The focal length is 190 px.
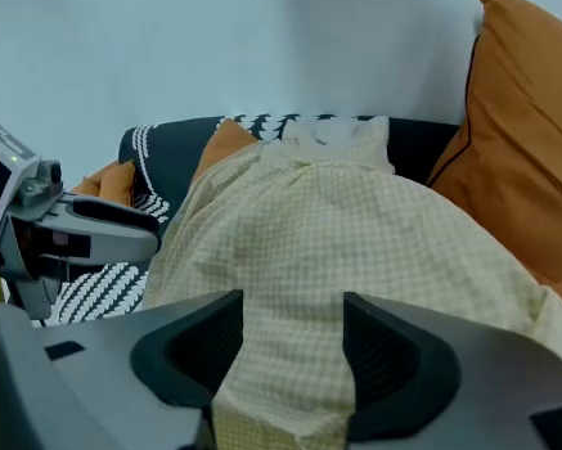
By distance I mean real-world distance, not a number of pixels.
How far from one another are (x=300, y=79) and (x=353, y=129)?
0.14 m

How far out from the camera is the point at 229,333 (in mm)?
86

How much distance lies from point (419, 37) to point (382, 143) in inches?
6.53

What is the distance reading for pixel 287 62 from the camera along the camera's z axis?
270mm

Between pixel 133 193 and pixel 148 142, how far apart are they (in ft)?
0.77

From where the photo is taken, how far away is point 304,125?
292mm

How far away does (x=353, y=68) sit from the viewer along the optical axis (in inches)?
9.01

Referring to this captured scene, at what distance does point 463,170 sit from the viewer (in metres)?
0.15

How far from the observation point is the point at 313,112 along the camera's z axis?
1.023 feet

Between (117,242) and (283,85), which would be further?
(283,85)

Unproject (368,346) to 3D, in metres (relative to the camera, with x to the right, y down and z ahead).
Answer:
(0.035, 0.050, 0.069)

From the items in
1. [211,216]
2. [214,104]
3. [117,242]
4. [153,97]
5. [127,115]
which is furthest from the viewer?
[127,115]

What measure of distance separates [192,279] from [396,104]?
35.6cm

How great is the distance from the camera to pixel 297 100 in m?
0.31

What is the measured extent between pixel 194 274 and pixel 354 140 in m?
0.25

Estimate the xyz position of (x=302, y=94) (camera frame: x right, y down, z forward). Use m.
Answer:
(0.038, -0.232, 0.298)

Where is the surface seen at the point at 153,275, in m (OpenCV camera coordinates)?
(-0.165, 0.069, 0.229)

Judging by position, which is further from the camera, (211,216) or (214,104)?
(214,104)

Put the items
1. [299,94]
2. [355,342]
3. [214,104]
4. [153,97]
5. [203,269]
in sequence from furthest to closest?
[153,97]
[214,104]
[299,94]
[203,269]
[355,342]

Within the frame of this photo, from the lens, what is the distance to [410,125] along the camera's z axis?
0.23m

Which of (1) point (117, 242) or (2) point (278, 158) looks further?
(2) point (278, 158)

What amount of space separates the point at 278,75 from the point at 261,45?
0.218ft

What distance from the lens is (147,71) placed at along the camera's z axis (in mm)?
455
